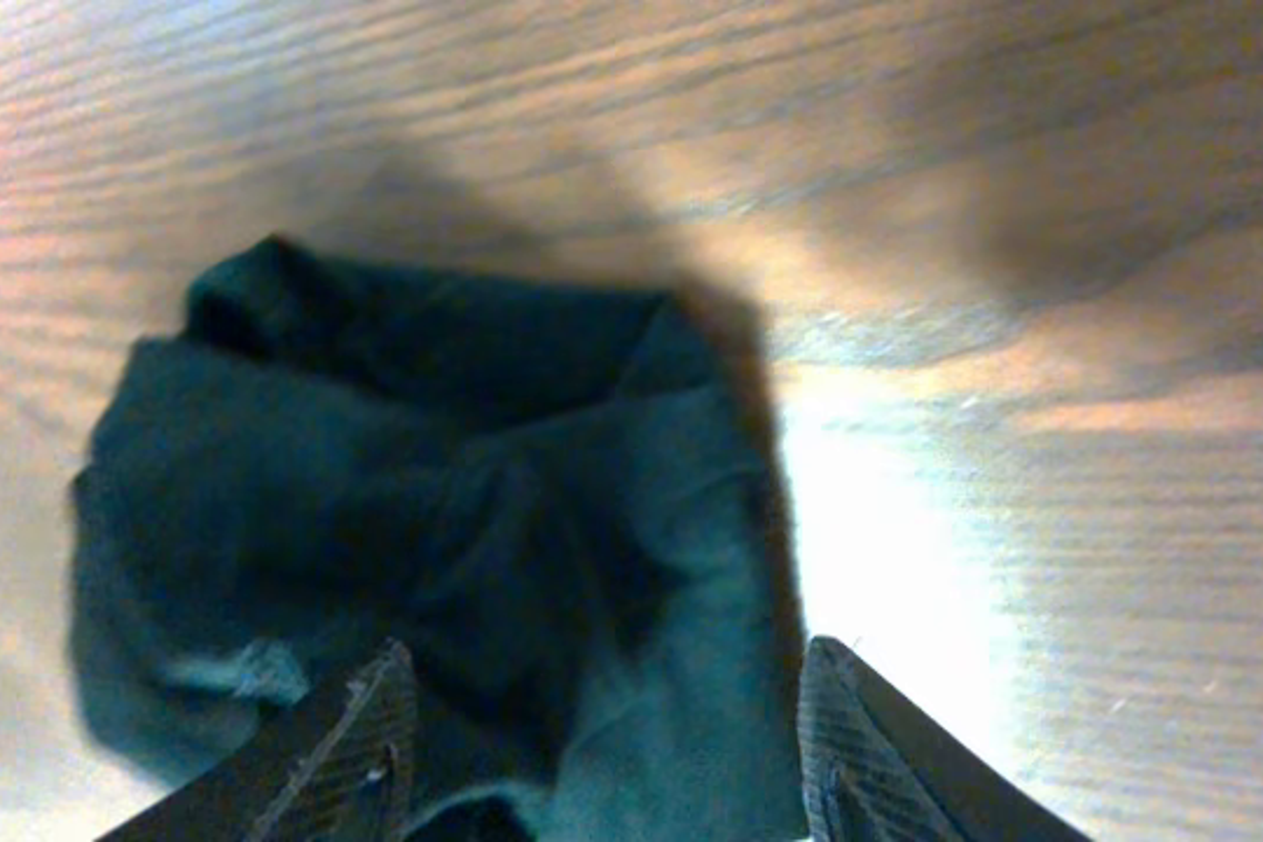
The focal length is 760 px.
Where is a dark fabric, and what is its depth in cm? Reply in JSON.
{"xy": [424, 457], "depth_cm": 16.8}
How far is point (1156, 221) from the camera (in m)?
0.133
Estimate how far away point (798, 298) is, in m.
0.162
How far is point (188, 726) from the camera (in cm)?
15.3
